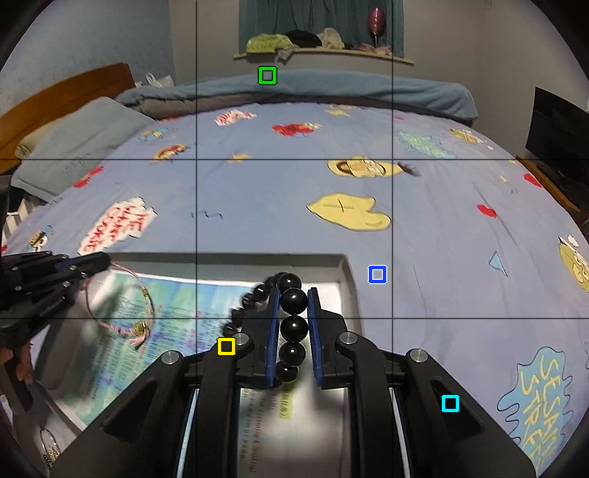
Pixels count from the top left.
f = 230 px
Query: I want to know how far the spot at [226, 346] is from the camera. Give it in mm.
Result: Maybe 68 mm.
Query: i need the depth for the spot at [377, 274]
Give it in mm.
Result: Roughly 193 mm from the viewpoint.
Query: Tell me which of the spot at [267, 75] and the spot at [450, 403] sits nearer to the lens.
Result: It looks like the spot at [450, 403] is nearer.
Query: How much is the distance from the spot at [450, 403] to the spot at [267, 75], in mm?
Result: approx 1097 mm
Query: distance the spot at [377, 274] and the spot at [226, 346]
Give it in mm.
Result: Somewhere around 160 mm.
